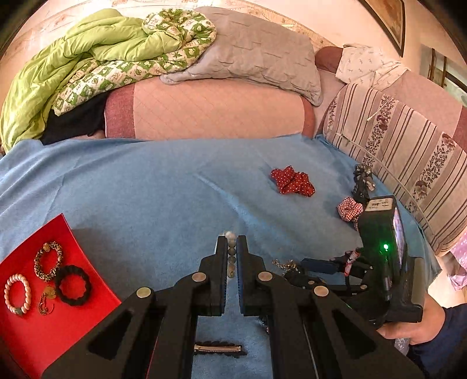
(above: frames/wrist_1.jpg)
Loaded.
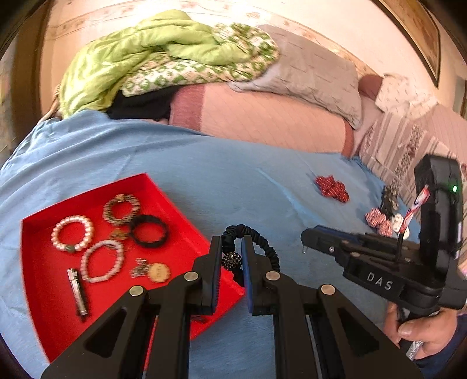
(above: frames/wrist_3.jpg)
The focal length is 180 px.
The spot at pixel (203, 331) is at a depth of fourteen centimetres.
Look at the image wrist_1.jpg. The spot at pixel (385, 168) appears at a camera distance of forty-seven centimetres.
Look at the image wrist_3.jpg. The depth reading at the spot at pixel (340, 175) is fifty-three centimetres.
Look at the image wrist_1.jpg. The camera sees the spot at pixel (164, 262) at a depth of twenty centimetres.
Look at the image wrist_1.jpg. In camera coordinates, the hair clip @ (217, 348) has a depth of thirteen centimetres.
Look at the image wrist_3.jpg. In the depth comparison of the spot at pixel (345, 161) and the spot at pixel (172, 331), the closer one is the spot at pixel (172, 331).
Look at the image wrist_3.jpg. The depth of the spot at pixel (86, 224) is nineteen centimetres.
